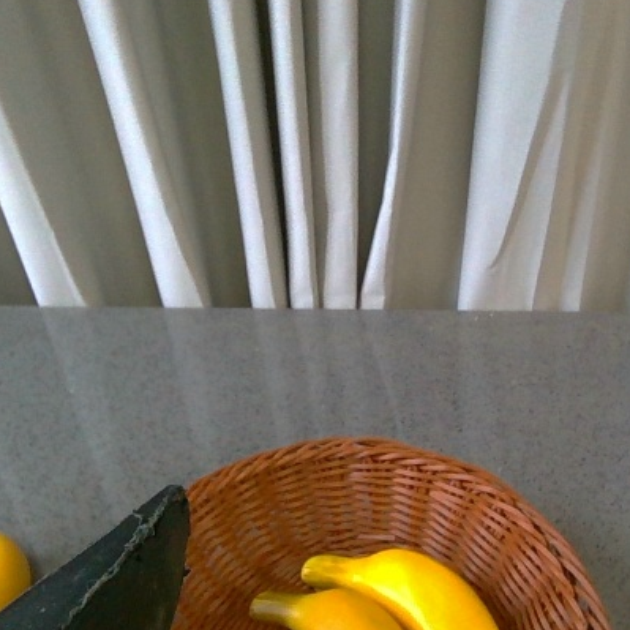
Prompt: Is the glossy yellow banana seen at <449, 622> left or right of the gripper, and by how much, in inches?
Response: right 0.6

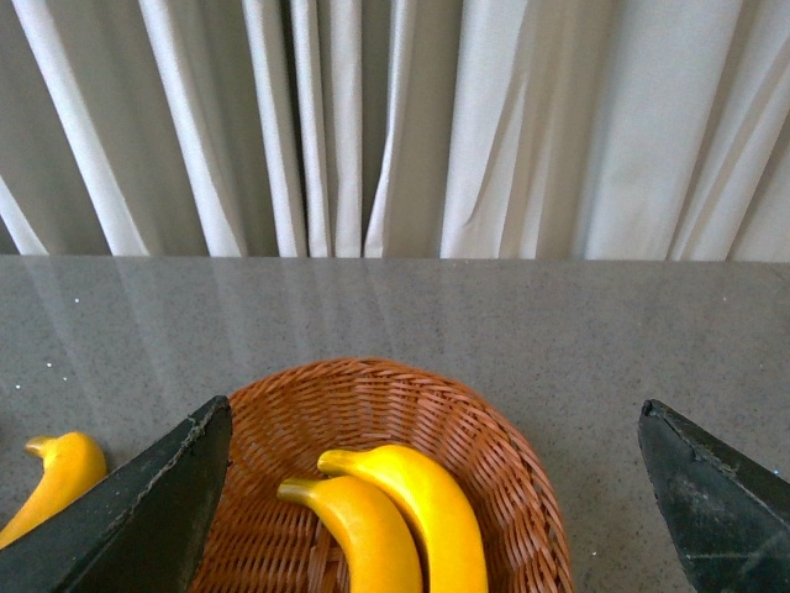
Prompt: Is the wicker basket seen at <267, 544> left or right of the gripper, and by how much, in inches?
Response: left 3.5

